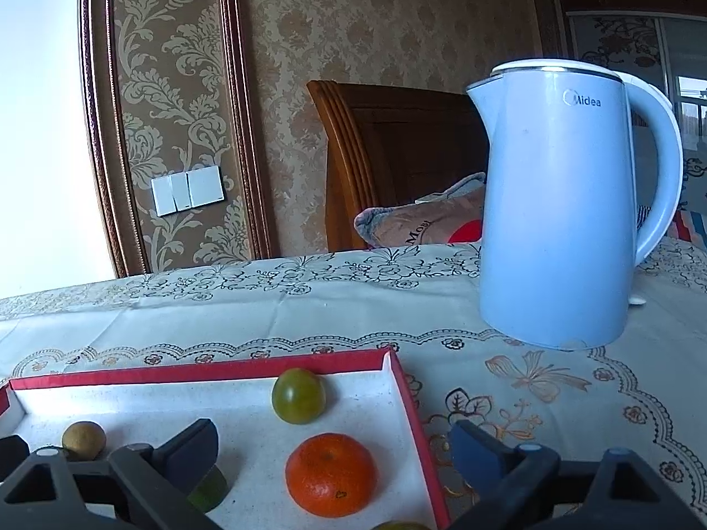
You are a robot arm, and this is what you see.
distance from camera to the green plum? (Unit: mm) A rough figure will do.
247
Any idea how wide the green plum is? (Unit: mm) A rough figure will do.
34
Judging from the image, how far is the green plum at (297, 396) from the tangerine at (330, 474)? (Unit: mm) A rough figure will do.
74
